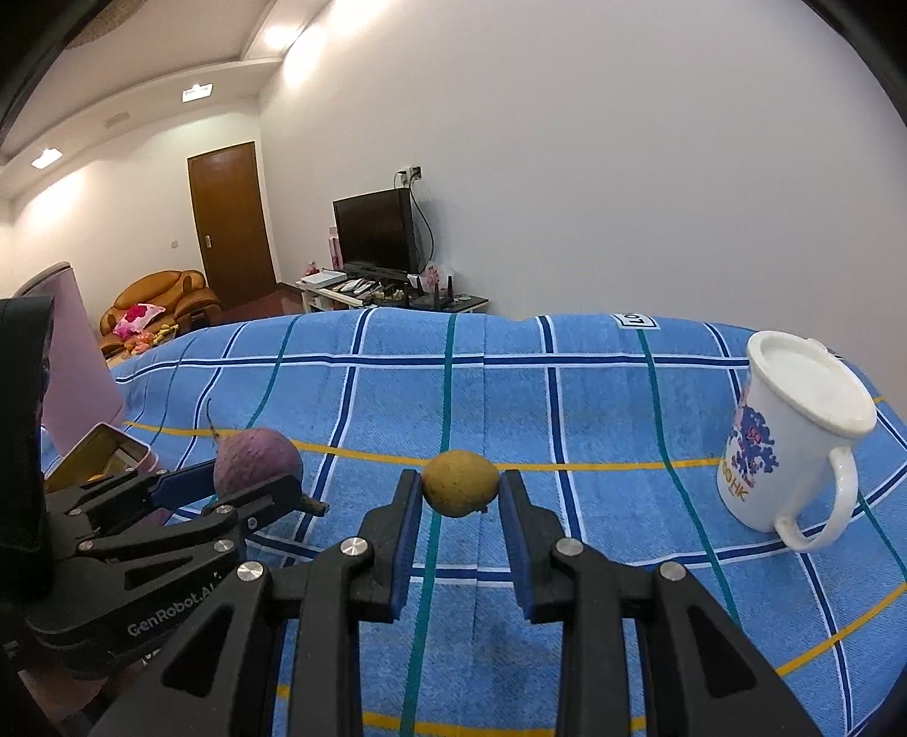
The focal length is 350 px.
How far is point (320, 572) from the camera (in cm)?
6.8
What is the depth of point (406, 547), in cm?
8.5
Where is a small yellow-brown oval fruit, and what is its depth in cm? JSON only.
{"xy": [461, 482], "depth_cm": 11.9}
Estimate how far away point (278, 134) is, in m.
2.48
